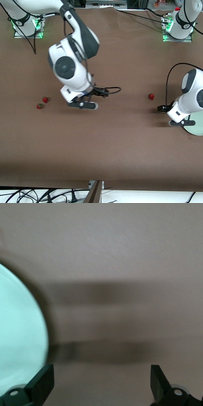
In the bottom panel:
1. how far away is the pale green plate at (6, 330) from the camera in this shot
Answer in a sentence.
It's about 20.9 centimeters away.
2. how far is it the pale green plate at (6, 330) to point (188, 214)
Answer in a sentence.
They're about 26.0 centimeters apart.
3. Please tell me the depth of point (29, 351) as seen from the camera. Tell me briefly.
21.0 centimeters or so.
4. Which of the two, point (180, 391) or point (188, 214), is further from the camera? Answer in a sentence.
Point (188, 214) is deeper.
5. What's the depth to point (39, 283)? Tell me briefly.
Somewhere near 20.3 centimeters.
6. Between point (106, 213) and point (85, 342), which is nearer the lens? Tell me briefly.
Point (106, 213), I think.
